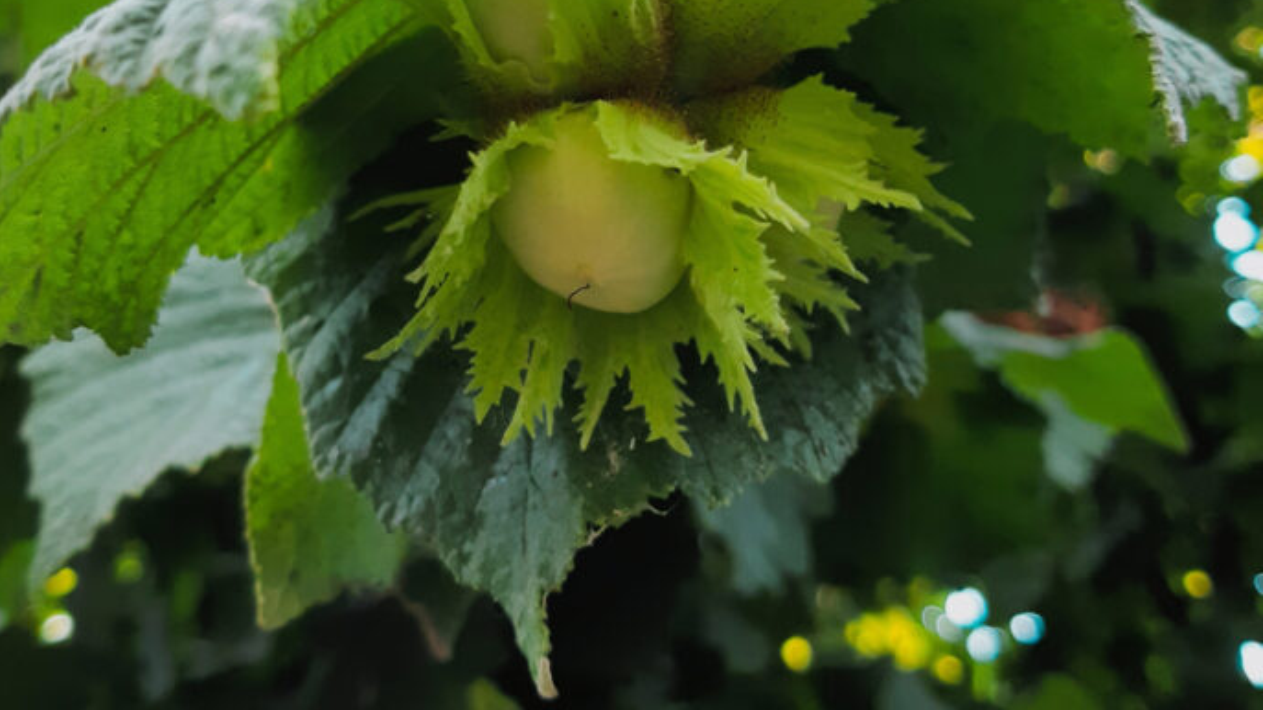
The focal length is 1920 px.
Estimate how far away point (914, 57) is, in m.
0.177
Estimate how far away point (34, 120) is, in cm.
14.2
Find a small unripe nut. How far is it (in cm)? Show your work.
Location: (594, 219)
Edge pixels: (513, 153), (675, 286)
Size in the image = √((675 - 513)² + (286 - 153)²) = 210 px
Physical size ≈ 1.6 cm
Distance from the camera = focal length · physical size / size in the image = 1920 · 1.6 / 210 = 14.6 cm
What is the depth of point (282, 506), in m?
0.197
